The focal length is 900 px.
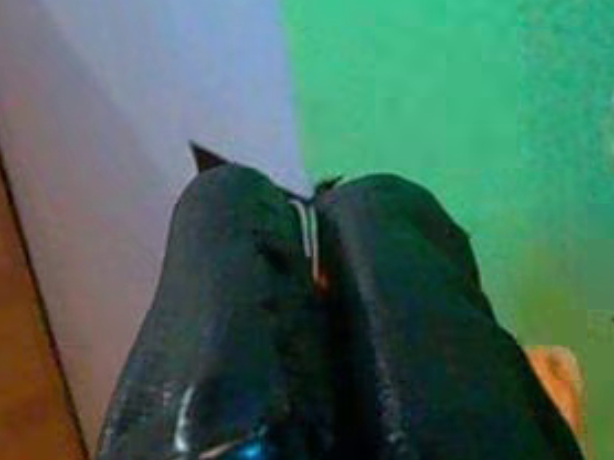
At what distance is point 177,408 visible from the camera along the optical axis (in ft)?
0.202

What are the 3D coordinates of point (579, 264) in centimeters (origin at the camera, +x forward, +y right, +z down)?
(15.5, 4.5, 0.5)

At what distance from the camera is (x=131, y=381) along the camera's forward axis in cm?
6.7

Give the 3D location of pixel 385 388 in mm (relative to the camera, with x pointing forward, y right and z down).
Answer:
(67, 5, 11)

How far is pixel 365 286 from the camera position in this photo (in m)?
0.076

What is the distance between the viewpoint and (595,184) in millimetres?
146

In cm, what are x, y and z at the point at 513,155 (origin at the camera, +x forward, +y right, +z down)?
(15.9, 3.6, -1.3)

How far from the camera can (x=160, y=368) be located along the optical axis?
0.214 ft

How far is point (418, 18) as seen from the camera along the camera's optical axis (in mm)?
167

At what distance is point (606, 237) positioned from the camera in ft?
0.486

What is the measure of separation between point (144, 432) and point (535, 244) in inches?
4.42

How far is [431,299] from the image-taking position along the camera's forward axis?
7.5 centimetres

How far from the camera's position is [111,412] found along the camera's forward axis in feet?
0.219
